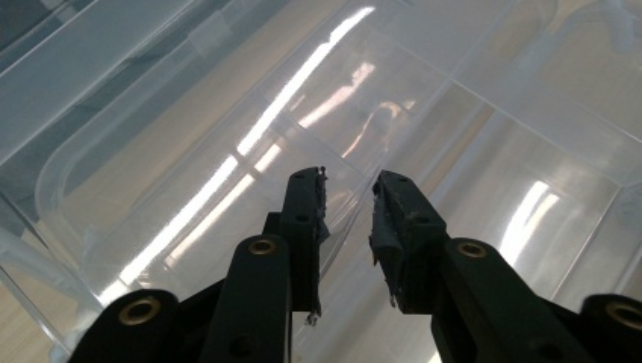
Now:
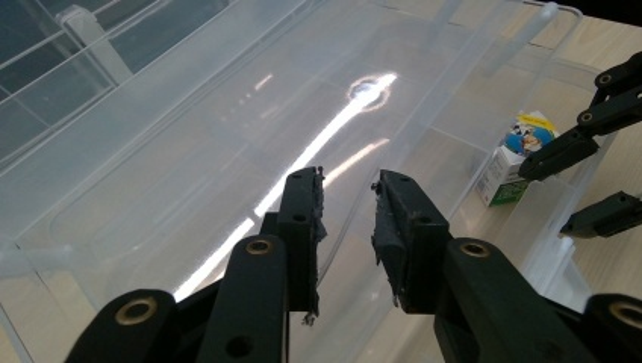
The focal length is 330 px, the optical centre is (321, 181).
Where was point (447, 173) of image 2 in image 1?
[581, 202]
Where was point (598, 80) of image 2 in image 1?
moved
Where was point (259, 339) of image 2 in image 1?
on the gripper
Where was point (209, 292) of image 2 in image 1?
on the gripper
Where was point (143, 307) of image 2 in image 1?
on the gripper
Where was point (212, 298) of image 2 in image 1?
on the gripper
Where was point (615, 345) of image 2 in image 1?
on the gripper
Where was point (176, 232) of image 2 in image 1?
hidden
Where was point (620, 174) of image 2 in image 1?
out of view
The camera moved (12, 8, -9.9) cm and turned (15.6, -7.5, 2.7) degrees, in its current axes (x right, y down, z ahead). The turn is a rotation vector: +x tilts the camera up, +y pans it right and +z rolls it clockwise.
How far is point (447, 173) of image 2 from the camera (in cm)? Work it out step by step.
Same point in image 1: (581, 202)
Lens distortion: small
Corrected for the turn = (581, 202) rotated by (-15.6, 7.5, -2.7) degrees = (681, 289)
Parallax in x = 681 - 447 = 234 px
Pixels from centre = 681 - 321 = 360 px
Depth = (focal length * move right - pixels from centre * move ahead) / parallax = (330 * 12 - 360 * (-9.9)) / 234 = (3960 - (-3564)) / 234 = 7524 / 234 = 32.2 cm
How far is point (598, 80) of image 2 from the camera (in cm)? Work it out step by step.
Same point in image 1: it moved, so can't triangulate
Depth by eye ≈ 18.5 cm
